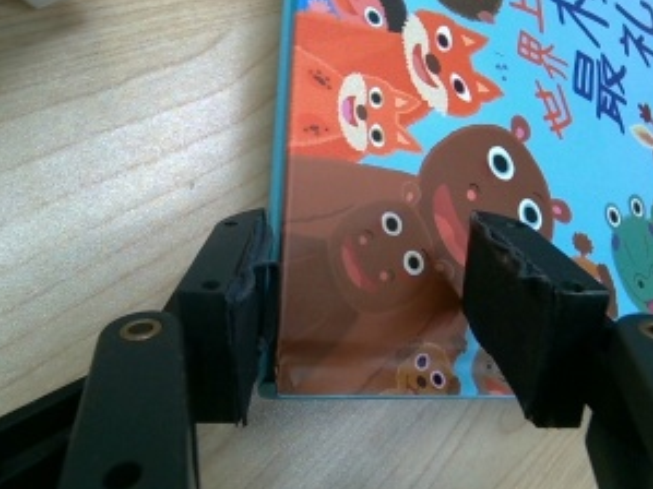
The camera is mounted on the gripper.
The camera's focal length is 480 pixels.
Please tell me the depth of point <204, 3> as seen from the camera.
Somewhere near 12.0 centimeters.
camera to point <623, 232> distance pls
Maybe 15.8 centimeters.
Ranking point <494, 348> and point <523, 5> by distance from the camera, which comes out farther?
Point <523, 5> lies farther out.
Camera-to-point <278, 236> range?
Depth: 10.0 centimeters.
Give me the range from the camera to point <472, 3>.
Roughly 14.6 centimeters from the viewpoint.
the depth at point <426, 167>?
Looks like 11.9 centimeters.
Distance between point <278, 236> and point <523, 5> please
That's roughly 12.6 centimeters.
